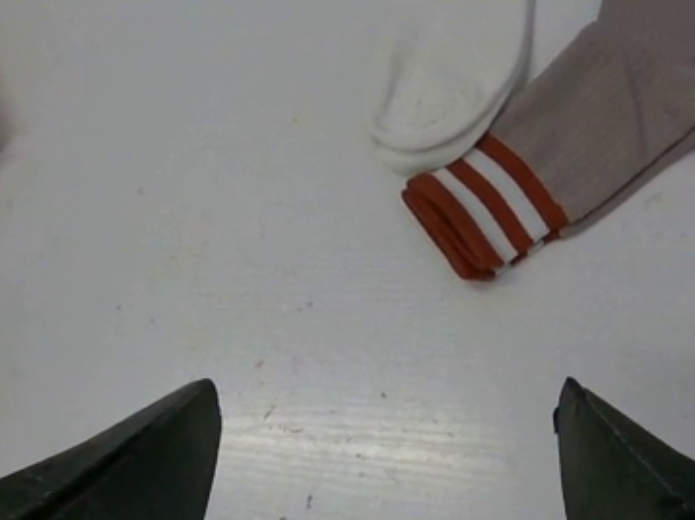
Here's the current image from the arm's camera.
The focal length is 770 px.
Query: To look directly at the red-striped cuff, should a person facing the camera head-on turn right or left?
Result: Left
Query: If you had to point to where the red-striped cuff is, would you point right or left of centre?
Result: Right
